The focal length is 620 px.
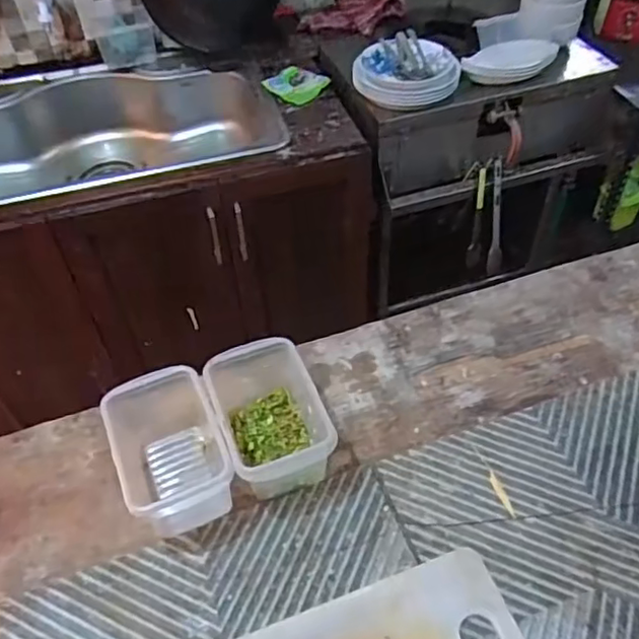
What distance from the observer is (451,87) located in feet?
4.297

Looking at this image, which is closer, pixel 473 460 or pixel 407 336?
pixel 473 460

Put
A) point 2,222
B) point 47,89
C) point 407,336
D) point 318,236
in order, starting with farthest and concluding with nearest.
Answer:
point 47,89 > point 318,236 > point 2,222 > point 407,336

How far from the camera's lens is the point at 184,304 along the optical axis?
1.440m

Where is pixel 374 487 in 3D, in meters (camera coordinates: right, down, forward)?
(0.060, 0.182, 0.671)

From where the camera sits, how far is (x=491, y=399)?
73.9cm

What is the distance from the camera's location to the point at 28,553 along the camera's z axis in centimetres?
65.3

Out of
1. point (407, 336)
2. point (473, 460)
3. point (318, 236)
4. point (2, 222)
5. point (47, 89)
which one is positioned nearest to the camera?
point (473, 460)

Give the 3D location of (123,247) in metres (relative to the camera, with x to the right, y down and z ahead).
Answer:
(-0.403, -0.147, 1.275)

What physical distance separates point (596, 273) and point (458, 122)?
598mm

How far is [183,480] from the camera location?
2.285ft

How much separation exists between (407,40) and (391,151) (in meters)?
0.248

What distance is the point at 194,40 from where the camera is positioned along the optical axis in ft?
4.688

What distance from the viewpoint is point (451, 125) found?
1.337 m

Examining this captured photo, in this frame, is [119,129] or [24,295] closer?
[24,295]

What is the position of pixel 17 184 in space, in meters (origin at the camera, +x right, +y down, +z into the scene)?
(-0.758, -0.340, 1.559)

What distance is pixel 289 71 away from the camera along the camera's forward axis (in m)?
1.453

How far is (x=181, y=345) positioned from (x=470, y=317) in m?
0.852

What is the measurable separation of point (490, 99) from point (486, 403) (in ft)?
2.730

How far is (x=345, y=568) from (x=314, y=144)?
0.889m

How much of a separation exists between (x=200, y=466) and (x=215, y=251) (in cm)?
70.8

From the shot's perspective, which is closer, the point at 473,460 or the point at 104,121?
the point at 473,460

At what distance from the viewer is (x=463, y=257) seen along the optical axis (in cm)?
151.4
